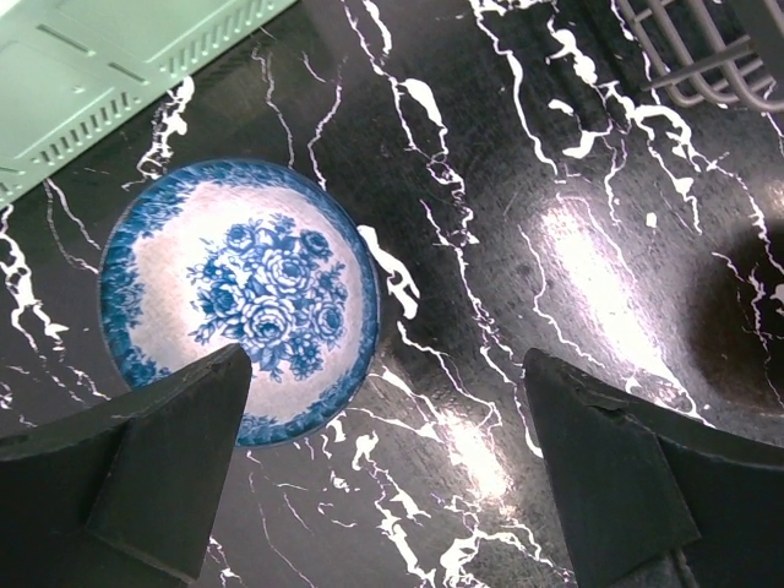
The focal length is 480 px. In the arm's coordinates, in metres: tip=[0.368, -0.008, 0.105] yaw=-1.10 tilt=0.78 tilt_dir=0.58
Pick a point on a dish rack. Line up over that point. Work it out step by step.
Dish rack: at (86, 64)
Spot straight below the gripper: (409, 320)
Error right in the image ≈ -0.131 m
Error up in the image ≈ 0.109 m
Image right, in the arm's axes = (cos(yaw), sin(yaw)) = (cos(-1.10), sin(-1.10)) = (0.454, -0.891)
Image up, in the arm's axes = (-sin(yaw), cos(yaw)) = (0.891, 0.454)
Move = error right × image right + error up × image up = -0.131 × (0.454, -0.891) + 0.109 × (0.891, 0.454) = (0.038, 0.166) m
Goal = tip + move = (0.368, -0.008) + (0.038, 0.166) = (0.406, 0.158) m
Length of the move = √(0.038² + 0.166²) = 0.170 m
Lined up before moving (within 0.02 m)? 0.170 ≥ 0.02, so no
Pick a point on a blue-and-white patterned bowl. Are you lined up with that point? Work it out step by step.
Blue-and-white patterned bowl: at (233, 251)
Spot straight below the gripper: (409, 320)
Error right in the image ≈ -0.083 m
Error up in the image ≈ 0.033 m
Image right, in the arm's axes = (cos(yaw), sin(yaw)) = (cos(-1.10), sin(-1.10)) = (0.454, -0.891)
Image up, in the arm's axes = (-sin(yaw), cos(yaw)) = (0.891, 0.454)
Move = error right × image right + error up × image up = -0.083 × (0.454, -0.891) + 0.033 × (0.891, 0.454) = (-0.008, 0.089) m
Goal = tip + move = (0.368, -0.008) + (-0.008, 0.089) = (0.360, 0.081) m
Length of the move = √((-0.008)² + 0.089²) = 0.089 m
Lined up (within 0.02 m)? 0.089 ≥ 0.02, so no
